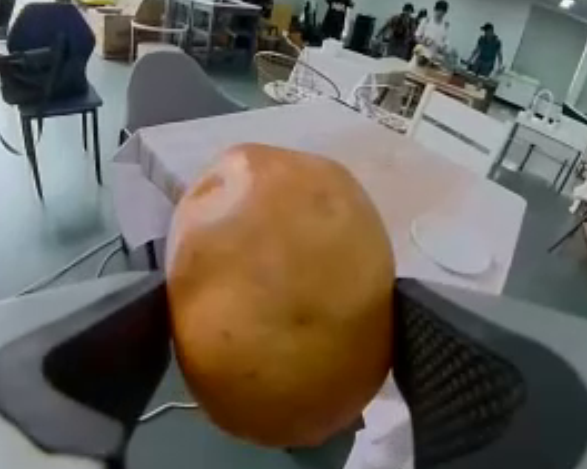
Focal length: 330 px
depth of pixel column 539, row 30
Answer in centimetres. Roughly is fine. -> 445 centimetres or so.
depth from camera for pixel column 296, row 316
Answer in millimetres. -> The camera is 100 millimetres from pixel column 296, row 316.
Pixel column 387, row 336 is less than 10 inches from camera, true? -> Yes.
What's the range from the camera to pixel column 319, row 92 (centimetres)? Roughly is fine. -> 202 centimetres or so.
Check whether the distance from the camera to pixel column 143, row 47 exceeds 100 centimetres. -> Yes.
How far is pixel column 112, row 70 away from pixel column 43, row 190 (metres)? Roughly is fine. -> Best guess: 1.93 metres.
